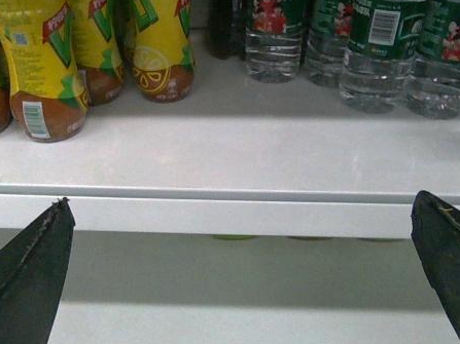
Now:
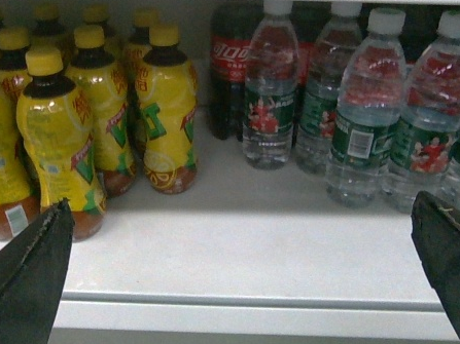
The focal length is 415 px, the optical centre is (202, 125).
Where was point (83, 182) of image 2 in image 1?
[59, 62]
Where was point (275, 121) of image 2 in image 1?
[283, 18]
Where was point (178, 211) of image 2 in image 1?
[172, 116]
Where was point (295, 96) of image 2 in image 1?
out of view
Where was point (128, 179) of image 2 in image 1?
[114, 82]
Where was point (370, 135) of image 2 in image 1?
[397, 13]
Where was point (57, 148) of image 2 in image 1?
[24, 8]
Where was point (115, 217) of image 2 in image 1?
[99, 121]
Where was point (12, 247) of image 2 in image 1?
on the gripper
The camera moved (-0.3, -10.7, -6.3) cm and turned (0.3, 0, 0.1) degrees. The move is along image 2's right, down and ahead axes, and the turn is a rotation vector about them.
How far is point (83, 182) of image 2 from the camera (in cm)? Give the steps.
In image 1: (59, 62)
Lens distortion: small
Without the rotation = (59, 62) rotated by (-0.3, 0, -0.1) degrees = (59, 64)
Shift in y = 64 - 182 = -118 px
Pixels from centre = 64 - 125 = -61 px
Depth = (focal length * move down - pixels from centre * move ahead) / shift = (415 * (-10.7) - (-61) * (-6.3)) / (-118) = (-4440.5 - 384.3) / (-118) = -4824.8 / (-118) = 40.9 cm
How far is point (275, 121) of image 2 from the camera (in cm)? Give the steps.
In image 1: (283, 18)
Lens distortion: small
Without the rotation = (283, 18) rotated by (-0.3, 0, -0.1) degrees = (283, 20)
Shift in y = 20 - 121 = -101 px
Pixels from centre = 20 - 125 = -105 px
Depth = (focal length * move down - pixels from centre * move ahead) / shift = (415 * (-10.7) - (-105) * (-6.3)) / (-101) = (-4440.5 - 661.5) / (-101) = -5102 / (-101) = 50.5 cm
